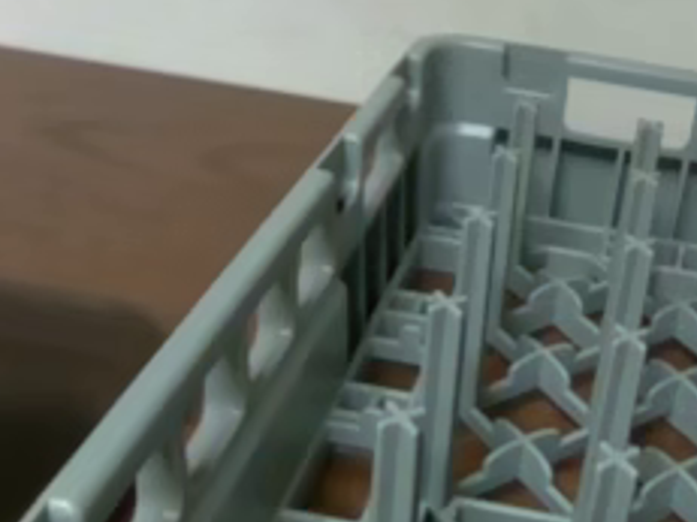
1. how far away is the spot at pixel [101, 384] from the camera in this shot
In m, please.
0.389 meters
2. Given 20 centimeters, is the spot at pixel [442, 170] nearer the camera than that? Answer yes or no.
no
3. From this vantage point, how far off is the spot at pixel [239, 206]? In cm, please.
51.9 centimeters
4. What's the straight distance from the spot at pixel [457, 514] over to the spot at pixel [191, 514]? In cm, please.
9.7 centimeters
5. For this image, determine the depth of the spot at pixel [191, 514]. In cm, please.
25.2 centimeters
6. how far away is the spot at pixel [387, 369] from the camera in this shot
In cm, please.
39.0 centimeters
